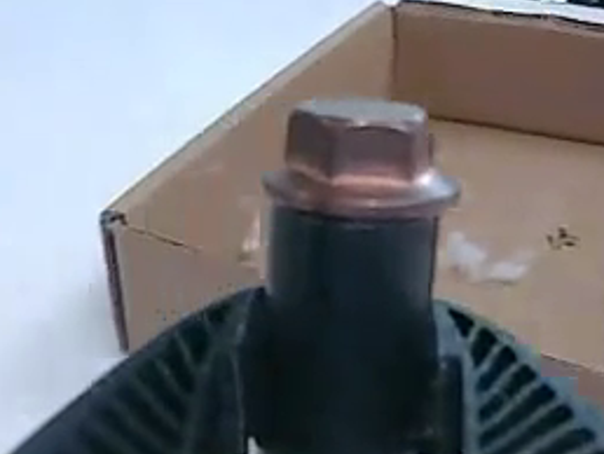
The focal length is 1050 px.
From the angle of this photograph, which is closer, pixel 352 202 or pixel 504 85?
pixel 352 202

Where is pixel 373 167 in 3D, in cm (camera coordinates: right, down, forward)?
(0.8, -0.6, 11.1)

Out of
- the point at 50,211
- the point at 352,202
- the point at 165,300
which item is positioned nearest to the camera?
the point at 352,202

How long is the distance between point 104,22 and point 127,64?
55 mm

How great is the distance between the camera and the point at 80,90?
1.418 ft

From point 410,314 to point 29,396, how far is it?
0.18m

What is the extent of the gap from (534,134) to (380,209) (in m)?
0.25

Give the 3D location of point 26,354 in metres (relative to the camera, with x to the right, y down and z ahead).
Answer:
(-0.072, 0.034, 0.287)

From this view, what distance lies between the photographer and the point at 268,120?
298 mm

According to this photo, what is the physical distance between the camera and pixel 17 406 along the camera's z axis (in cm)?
27.1

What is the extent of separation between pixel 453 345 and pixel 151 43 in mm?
372

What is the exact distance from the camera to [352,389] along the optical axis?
11.7 cm

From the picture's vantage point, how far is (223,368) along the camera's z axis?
11.5cm

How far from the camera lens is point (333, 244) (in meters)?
0.11

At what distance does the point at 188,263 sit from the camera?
0.24m

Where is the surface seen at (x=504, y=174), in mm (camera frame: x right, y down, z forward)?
(65, -17, 333)

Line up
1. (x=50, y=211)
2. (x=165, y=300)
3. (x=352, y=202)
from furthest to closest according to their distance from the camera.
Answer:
(x=50, y=211)
(x=165, y=300)
(x=352, y=202)

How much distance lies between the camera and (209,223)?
0.915 ft

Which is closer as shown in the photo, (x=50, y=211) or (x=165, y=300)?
(x=165, y=300)

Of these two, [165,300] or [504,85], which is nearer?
[165,300]

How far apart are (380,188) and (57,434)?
40 mm

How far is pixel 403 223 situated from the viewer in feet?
0.37
